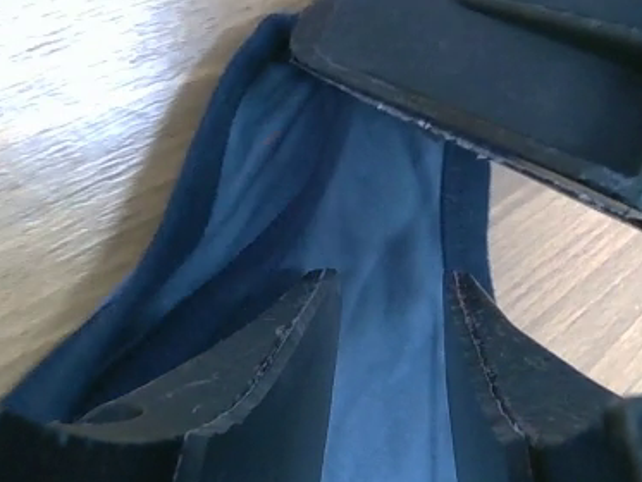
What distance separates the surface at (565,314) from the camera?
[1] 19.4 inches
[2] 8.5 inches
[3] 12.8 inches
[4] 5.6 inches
2
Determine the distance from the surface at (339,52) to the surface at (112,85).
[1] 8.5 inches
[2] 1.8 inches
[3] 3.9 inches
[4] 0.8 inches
2
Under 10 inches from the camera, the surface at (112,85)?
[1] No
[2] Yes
2
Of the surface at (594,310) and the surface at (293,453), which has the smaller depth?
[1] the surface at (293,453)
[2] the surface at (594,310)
1
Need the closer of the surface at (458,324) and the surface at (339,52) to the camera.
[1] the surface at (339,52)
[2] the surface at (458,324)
2
